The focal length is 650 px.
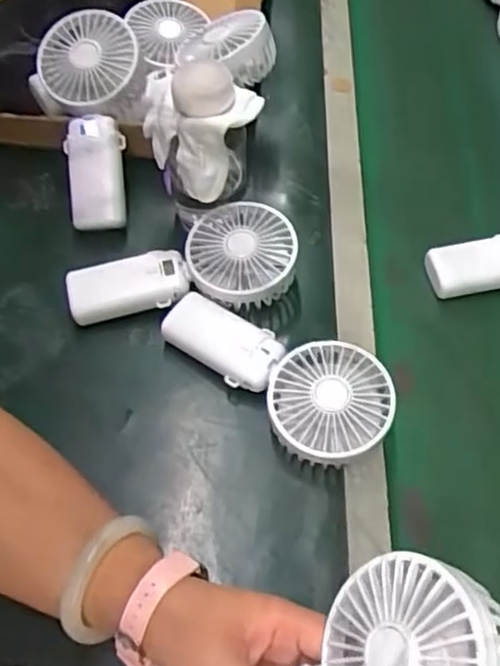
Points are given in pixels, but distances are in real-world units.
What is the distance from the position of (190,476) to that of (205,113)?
260mm

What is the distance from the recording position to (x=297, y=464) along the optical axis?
1.533 feet

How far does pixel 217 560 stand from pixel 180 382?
0.430 feet

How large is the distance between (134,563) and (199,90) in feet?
1.067

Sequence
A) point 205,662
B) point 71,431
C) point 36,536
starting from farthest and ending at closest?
point 71,431
point 36,536
point 205,662

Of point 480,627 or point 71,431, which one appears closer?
point 480,627

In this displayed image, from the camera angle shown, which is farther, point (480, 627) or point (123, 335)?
point (123, 335)

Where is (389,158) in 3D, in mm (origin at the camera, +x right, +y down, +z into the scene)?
(210, -264, 975)

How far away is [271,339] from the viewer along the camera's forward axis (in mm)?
488

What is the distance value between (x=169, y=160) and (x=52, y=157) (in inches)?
5.03

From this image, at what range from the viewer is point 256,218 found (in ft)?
1.752

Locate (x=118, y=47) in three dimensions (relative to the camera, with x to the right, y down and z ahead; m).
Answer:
(-0.110, -0.240, 0.540)

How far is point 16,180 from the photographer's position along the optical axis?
57.4 centimetres

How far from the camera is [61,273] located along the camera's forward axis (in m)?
0.534

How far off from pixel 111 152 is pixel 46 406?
21.8 cm

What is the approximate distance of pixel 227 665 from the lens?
0.344 metres

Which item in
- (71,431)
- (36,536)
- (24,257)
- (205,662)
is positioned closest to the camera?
(205,662)

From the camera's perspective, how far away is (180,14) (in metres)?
0.636

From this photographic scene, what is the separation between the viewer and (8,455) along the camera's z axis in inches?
16.59

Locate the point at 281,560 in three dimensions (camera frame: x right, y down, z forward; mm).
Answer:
(21, 152, 441)

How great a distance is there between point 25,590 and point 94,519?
0.057 metres

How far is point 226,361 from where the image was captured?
49.0 cm

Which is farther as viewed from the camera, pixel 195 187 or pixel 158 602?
pixel 195 187
